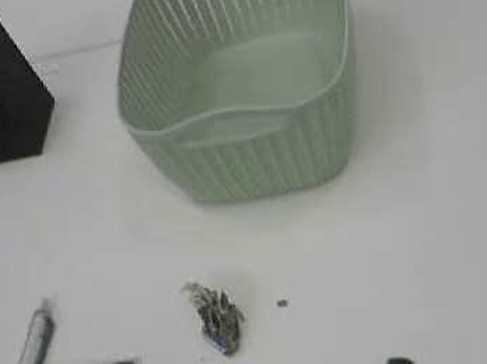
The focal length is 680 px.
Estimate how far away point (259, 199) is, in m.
0.479
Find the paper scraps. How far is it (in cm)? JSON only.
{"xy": [214, 318], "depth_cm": 41.3}
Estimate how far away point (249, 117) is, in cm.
40.3
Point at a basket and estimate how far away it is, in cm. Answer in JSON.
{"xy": [259, 154], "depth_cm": 42.4}
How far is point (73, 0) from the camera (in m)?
0.704
